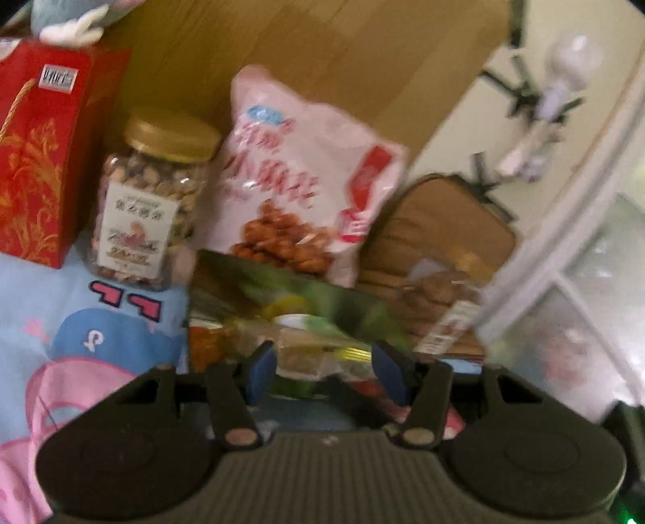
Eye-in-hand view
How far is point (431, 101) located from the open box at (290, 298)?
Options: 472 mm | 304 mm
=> 304 mm
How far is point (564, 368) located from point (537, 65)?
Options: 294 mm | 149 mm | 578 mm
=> 578 mm
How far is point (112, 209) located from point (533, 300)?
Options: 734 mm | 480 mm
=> 734 mm
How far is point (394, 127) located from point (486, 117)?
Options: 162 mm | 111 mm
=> 162 mm
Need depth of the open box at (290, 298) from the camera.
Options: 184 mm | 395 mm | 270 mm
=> 270 mm
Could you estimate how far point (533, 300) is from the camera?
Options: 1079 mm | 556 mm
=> 556 mm
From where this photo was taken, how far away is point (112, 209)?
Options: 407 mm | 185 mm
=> 185 mm
